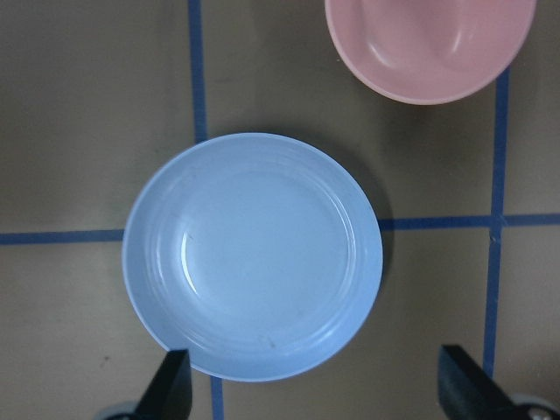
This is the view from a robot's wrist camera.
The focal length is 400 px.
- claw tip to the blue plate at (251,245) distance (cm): 18.1
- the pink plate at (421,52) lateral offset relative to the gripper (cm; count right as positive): 9.2
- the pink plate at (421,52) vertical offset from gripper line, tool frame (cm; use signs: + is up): 16.4
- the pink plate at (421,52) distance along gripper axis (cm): 16.0
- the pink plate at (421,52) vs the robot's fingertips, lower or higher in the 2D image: higher
